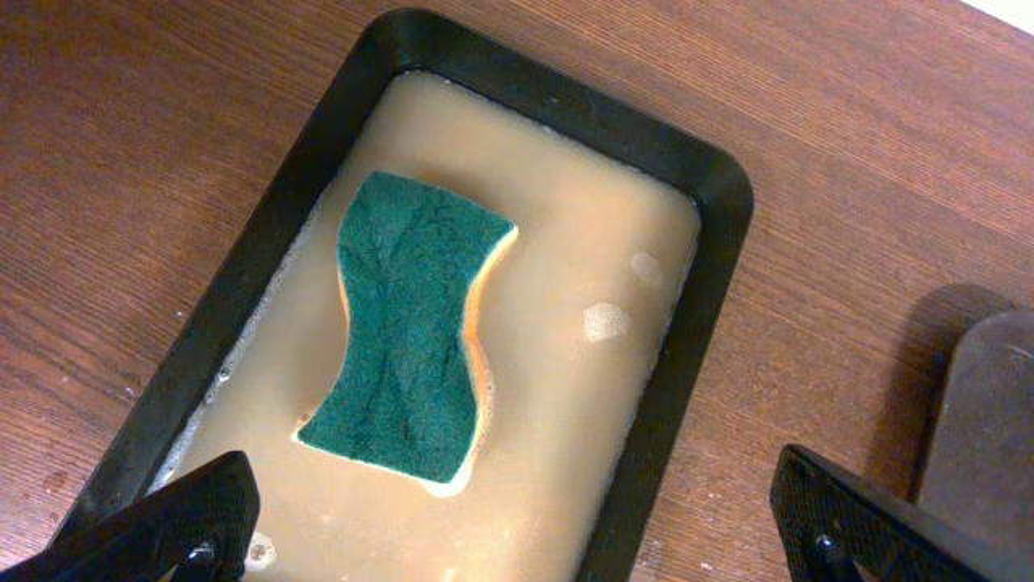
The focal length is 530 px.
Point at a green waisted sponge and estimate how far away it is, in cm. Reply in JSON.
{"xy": [399, 419], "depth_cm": 20.2}
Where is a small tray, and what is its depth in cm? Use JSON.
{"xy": [411, 41], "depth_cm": 25.1}
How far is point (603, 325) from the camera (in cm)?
25.1
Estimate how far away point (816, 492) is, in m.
0.083
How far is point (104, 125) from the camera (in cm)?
24.8
